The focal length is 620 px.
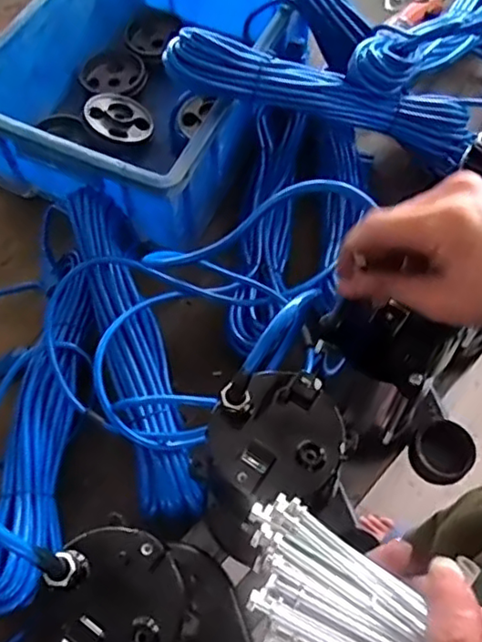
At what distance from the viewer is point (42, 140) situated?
2.069 feet

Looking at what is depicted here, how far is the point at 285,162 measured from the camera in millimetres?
740

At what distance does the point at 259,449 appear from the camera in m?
0.375

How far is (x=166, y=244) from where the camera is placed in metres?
0.731

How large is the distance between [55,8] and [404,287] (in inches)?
24.57

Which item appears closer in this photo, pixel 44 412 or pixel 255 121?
pixel 44 412

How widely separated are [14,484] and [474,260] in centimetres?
44.5

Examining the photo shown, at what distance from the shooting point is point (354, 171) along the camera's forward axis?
749 millimetres

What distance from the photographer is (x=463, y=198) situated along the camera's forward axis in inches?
13.14

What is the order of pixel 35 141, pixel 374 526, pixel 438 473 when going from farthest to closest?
pixel 374 526 > pixel 35 141 > pixel 438 473

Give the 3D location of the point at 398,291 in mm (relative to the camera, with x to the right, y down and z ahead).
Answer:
(94, -18, 374)

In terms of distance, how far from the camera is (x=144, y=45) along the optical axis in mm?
873

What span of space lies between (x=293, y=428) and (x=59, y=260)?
0.400 meters

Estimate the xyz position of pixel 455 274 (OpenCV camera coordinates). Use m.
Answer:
(0.120, -0.026, 0.349)

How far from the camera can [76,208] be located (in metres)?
0.648

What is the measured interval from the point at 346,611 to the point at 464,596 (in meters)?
0.051

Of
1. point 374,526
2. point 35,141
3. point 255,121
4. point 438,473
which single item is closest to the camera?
point 438,473

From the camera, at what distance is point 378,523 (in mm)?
1361

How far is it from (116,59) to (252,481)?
0.703 m

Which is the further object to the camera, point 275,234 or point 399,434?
point 275,234

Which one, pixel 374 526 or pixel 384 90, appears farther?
pixel 374 526

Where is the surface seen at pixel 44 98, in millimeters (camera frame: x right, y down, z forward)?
(-258, -291, 796)

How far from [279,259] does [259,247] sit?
1.13 inches
